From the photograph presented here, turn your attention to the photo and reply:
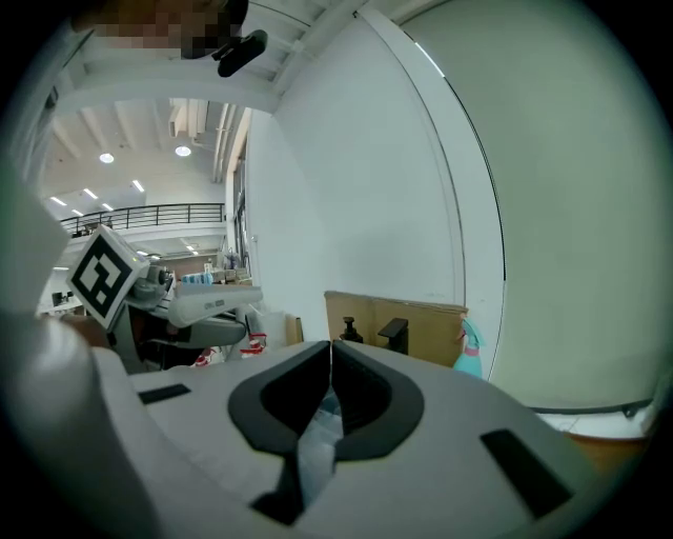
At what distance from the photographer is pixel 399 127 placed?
0.410 m

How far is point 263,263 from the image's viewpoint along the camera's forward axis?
1.677 m

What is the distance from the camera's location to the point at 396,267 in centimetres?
49.8

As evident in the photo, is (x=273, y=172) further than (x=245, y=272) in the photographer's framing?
No

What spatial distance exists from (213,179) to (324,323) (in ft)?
25.192

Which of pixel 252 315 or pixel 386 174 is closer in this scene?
pixel 386 174

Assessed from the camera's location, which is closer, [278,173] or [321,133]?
[321,133]

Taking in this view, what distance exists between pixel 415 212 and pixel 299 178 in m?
0.771

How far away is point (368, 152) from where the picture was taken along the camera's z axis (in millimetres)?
516

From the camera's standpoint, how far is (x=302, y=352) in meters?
0.088

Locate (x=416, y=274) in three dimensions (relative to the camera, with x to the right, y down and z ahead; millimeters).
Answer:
(241, 26, 448)

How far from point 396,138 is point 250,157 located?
2.450 meters

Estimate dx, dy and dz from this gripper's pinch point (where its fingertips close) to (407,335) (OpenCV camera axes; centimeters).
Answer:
(19.8, 13.6, 28.4)

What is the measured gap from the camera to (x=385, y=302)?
0.517 metres

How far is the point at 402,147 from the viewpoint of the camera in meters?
0.421

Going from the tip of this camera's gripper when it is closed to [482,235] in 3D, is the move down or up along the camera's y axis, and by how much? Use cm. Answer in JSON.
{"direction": "up", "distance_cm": 12.4}

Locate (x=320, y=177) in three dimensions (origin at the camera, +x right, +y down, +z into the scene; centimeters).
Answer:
(-8.4, -44.9, 74.9)

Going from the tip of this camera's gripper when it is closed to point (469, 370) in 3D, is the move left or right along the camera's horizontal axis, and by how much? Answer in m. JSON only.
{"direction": "right", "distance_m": 0.283}

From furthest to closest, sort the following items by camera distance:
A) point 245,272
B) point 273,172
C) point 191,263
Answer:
point 191,263 → point 245,272 → point 273,172

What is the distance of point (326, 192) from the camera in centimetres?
72.6

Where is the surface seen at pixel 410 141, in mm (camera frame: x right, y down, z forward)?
(230, -385, 395)

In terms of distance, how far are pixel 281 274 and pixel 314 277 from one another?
1.704 ft

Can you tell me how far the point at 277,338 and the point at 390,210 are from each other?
122.1cm

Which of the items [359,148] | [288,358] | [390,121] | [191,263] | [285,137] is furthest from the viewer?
[191,263]

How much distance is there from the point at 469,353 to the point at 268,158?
1891 millimetres

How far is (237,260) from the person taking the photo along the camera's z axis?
450.6 cm

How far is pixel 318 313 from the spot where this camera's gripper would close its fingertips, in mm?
829
